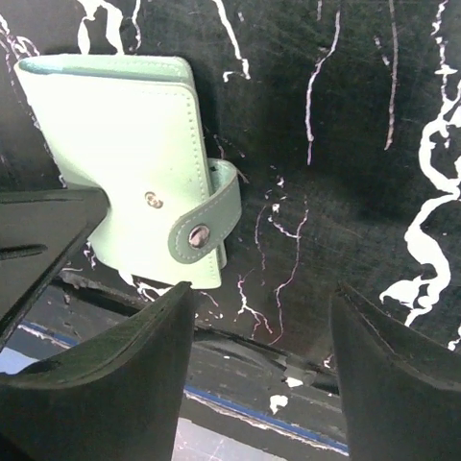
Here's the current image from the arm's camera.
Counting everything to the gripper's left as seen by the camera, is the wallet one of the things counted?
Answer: yes
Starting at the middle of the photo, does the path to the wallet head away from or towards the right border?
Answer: away from
